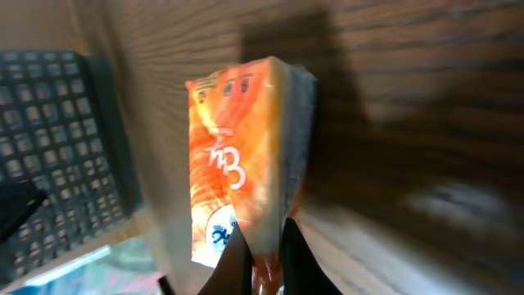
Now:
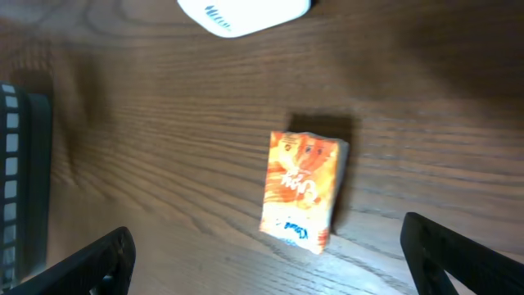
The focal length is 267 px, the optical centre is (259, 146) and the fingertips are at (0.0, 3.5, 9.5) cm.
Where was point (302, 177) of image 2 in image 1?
[222, 144]
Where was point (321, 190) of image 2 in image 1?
[252, 163]
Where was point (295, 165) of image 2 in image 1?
[216, 127]
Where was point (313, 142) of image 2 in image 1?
[236, 71]
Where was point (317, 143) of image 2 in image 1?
[240, 72]
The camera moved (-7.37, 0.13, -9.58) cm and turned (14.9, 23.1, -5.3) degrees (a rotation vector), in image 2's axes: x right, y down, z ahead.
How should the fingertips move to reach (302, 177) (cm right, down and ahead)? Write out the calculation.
Same point in image 1: (222, 144)
Lens distortion: small
Without the rotation = (222, 144) rotated by (-14.9, -23.1, 5.3) degrees = (91, 211)
Disparity in x = 91 − 302 = -211 px
Pixels from centre = 91 − 259 = -168 px
Depth = (focal length × move right − pixels from centre × move ahead) / disparity = (267 × (-7.37) − (-168) × (-9.58)) / (-211) = (-1967.79 − 1609.44) / (-211) = -3577.23 / (-211) = 17.0 cm
Right of the camera = (x − centre x) × depth / focal length = (302 − 259) × 17.0 / 267 = 2.7 cm
Down from the camera = (y − centre y) × depth / focal length = (177 − 146) × 17.0 / 267 = 2.0 cm
Offset = (right, down, depth) − fingertips = (2.7, 2.0, 17.0) − (0.0, 3.5, 9.5) = (2.7, -1.5, 7.5) cm
Would the fingertips close on that exact spot? no
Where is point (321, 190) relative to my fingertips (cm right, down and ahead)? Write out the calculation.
Same point in image 1: (252, 163)
Lens distortion: small
Without the rotation = (252, 163) rotated by (-14.9, -23.1, 5.3) degrees = (127, 236)
Disparity in x = 127 − 321 = -194 px
Pixels from centre = 127 − 259 = -132 px
Depth = (focal length × move right − pixels from centre × move ahead) / disparity = (267 × (-7.37) − (-132) × (-9.58)) / (-194) = (-1967.79 − 1264.56) / (-194) = -3232.35 / (-194) = 16.7 cm
Right of the camera = (x − centre x) × depth / focal length = (321 − 259) × 16.7 / 267 = 3.9 cm
Down from the camera = (y − centre y) × depth / focal length = (190 − 146) × 16.7 / 267 = 2.8 cm
Offset = (right, down, depth) − fingertips = (3.9, 2.8, 16.7) − (0.0, 3.5, 9.5) = (3.9, -0.7, 7.2) cm
Would the fingertips close on that exact spot? no
